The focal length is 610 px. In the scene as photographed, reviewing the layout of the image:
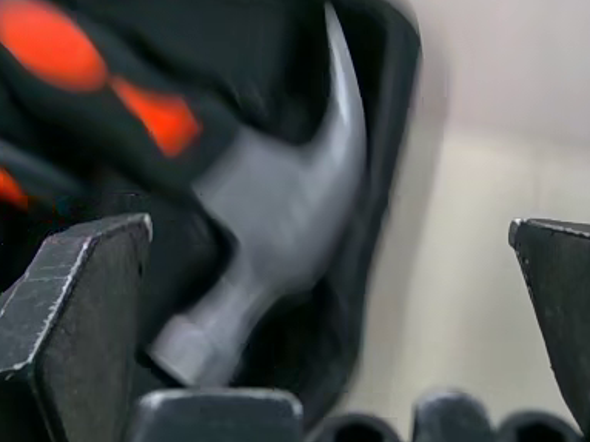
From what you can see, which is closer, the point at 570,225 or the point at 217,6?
the point at 570,225

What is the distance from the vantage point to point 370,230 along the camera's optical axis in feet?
0.469

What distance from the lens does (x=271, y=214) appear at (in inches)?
5.76

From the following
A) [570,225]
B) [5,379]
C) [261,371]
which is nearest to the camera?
[5,379]

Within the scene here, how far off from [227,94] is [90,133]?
3.6 centimetres

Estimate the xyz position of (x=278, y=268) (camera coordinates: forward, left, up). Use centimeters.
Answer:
(14.2, 0.4, -1.1)

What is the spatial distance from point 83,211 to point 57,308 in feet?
0.296

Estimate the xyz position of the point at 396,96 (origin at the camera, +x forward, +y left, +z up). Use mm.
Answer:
(152, -26, 31)

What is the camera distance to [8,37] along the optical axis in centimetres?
16.2

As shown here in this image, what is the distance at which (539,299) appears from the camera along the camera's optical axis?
3.88 inches

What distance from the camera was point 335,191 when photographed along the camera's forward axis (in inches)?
5.79

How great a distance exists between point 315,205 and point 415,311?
0.034 metres

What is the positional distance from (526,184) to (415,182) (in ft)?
0.093

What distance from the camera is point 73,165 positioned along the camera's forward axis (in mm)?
157

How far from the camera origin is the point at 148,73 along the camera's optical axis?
0.158m

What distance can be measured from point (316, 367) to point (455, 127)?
0.072m

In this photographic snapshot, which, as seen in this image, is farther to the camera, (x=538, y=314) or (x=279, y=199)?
(x=279, y=199)

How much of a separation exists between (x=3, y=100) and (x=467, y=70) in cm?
12.5

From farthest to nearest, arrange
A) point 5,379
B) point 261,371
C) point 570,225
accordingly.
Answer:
1. point 261,371
2. point 570,225
3. point 5,379

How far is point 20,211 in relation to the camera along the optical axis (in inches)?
5.93

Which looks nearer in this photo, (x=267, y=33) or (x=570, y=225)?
(x=570, y=225)

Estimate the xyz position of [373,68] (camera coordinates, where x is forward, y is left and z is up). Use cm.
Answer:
(15.7, -2.0, 4.0)

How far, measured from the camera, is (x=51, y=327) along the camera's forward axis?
63mm
